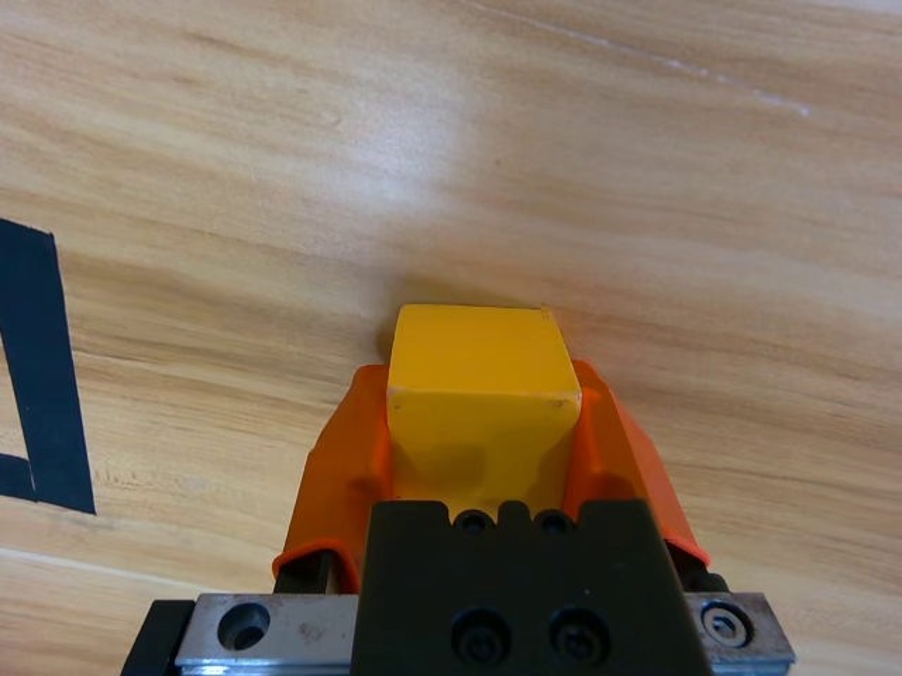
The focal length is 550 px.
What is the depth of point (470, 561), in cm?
7.3
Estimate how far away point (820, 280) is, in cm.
13.2
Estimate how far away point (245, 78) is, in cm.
11.8
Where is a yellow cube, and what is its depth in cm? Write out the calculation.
Pixel: (484, 387)
Edges: (388, 410), (578, 410)
Apparent size = 578 - 388 = 190 px
True size ≈ 3.9 cm
Depth = focal length · true size / apparent size = 550 · 3.9 / 190 = 11.3 cm
